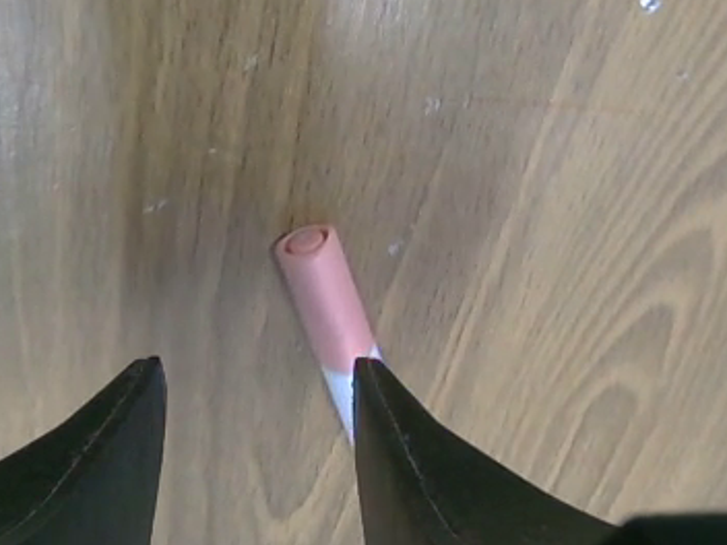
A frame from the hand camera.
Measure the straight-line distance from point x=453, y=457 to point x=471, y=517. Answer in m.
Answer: 0.019 m
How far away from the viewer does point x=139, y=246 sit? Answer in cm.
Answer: 15.5 cm
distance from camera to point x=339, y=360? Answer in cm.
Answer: 17.1 cm
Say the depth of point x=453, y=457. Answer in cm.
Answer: 9.8 cm
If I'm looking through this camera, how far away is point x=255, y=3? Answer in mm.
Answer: 135 mm
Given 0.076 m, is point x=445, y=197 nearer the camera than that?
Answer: No
